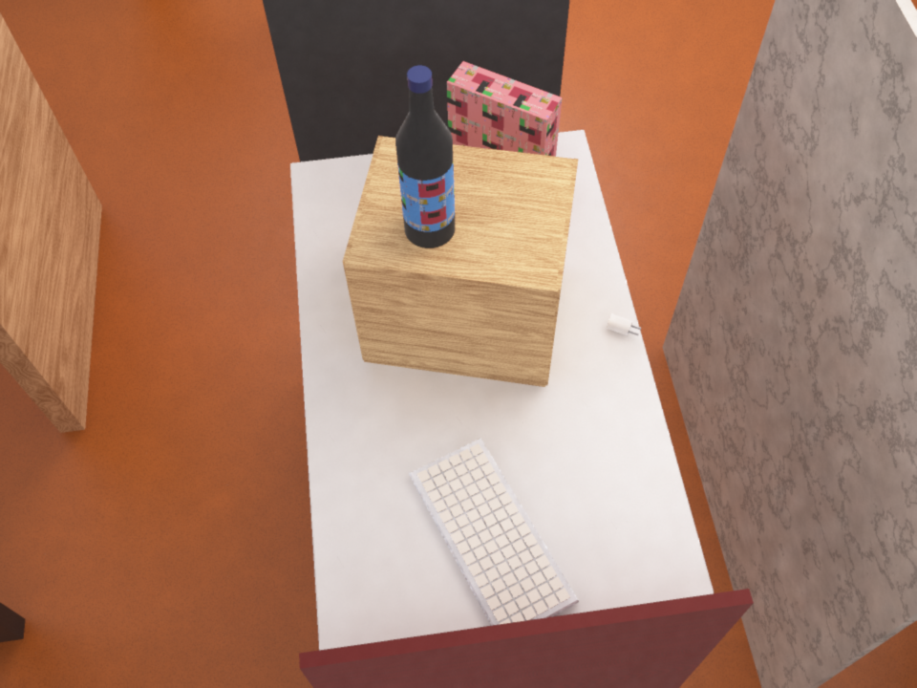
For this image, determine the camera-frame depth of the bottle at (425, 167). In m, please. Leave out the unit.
1.24
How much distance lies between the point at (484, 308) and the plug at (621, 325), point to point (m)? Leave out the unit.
0.32
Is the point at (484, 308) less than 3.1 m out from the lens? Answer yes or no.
yes
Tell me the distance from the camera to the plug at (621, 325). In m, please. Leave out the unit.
1.63
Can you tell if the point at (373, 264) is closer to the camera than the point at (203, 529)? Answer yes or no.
yes
